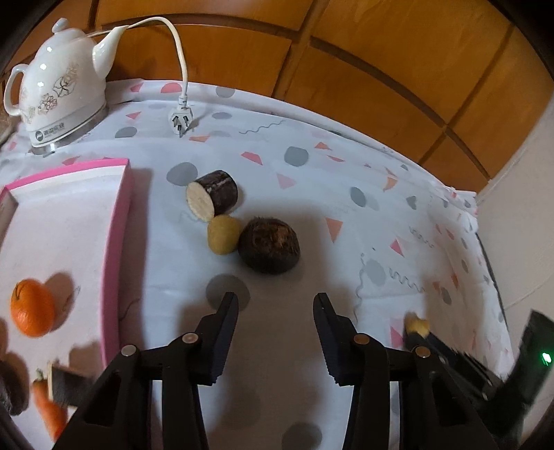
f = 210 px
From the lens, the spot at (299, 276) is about 17.3cm away.
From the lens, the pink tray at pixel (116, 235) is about 11.4cm away.
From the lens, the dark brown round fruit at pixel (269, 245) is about 15.0cm away.
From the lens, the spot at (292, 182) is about 23.7cm away.
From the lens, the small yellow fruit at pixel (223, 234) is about 14.4cm away.
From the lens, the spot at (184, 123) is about 22.5cm away.
